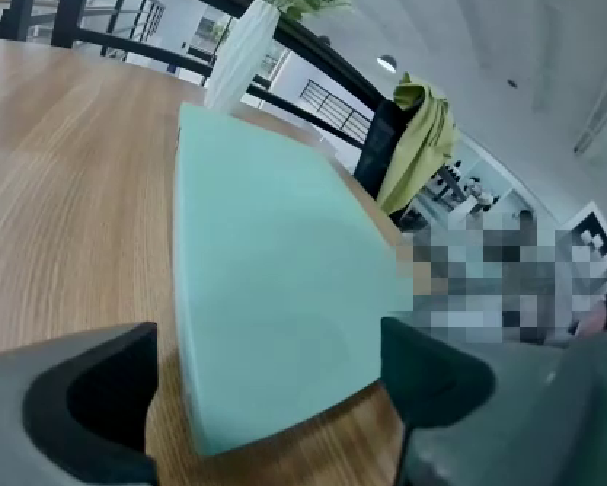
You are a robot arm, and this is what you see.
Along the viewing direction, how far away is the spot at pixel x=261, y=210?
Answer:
Approx. 154 mm.
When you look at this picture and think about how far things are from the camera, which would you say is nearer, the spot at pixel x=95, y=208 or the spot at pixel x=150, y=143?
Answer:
The spot at pixel x=95, y=208.
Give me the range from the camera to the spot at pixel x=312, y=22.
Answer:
Approx. 4648 mm.
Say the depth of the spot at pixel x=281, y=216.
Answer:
Approx. 162 mm.
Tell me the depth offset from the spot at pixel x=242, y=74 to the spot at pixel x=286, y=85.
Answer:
Approx. 5563 mm.
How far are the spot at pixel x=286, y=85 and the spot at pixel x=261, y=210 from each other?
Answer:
Approx. 7530 mm.
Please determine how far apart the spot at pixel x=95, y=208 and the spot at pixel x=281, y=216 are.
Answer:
Approx. 137 mm.
